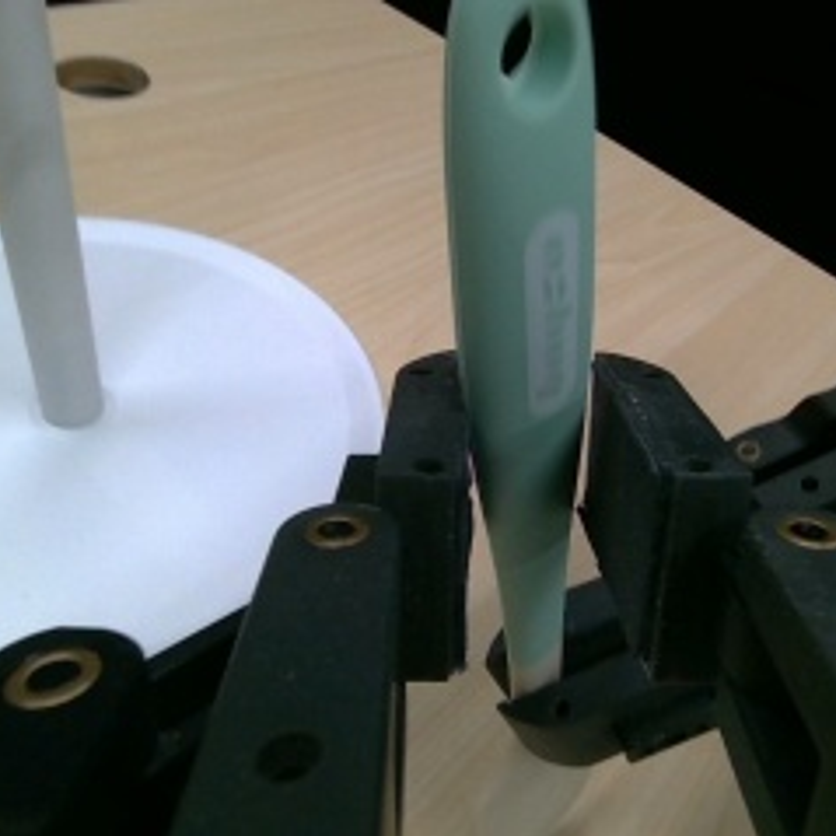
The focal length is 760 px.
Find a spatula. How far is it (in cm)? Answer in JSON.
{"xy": [522, 330], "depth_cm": 9.0}
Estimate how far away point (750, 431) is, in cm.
16.2
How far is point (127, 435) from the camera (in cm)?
25.0
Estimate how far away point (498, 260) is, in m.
0.085
